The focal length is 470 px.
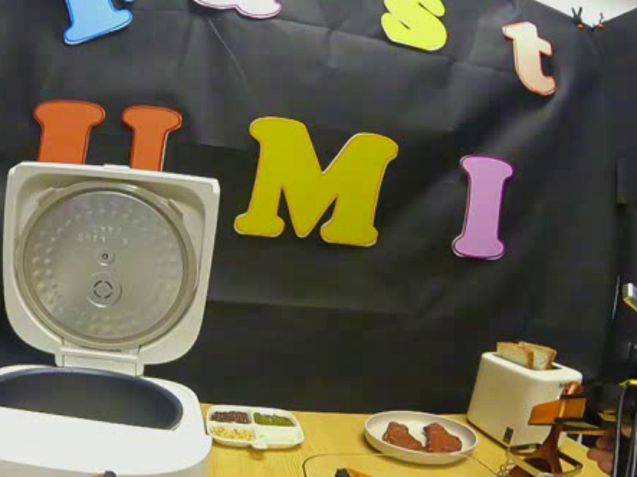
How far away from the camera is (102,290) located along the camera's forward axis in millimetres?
429

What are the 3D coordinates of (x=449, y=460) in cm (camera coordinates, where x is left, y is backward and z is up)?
(-20.4, -57.7, -35.5)

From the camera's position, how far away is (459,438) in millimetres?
657

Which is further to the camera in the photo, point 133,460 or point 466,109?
point 466,109

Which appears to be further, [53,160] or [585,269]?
[585,269]

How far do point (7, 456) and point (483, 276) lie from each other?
1.043m

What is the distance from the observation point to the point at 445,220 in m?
1.032

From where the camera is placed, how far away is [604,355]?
0.993 metres

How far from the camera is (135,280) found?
437 mm

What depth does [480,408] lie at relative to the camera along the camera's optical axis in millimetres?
761

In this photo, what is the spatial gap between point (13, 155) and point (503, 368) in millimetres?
1036

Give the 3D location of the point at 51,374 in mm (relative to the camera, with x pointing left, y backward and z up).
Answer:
(263, -381, -151)

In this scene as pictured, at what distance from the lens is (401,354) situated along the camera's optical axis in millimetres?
1011

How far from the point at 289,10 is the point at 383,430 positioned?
3.277ft

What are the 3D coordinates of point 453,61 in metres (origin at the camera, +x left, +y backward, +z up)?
(-0.347, -1.031, 0.500)

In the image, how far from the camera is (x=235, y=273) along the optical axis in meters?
0.932

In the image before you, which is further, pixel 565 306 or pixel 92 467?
pixel 565 306

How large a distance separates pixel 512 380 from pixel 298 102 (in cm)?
73.8

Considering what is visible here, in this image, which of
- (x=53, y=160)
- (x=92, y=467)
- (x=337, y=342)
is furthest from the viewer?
(x=337, y=342)

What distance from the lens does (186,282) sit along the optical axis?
450 millimetres

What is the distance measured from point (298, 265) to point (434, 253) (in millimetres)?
316

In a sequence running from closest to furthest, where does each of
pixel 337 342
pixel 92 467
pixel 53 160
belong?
pixel 92 467, pixel 53 160, pixel 337 342

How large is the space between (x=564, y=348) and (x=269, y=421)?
2.670 ft
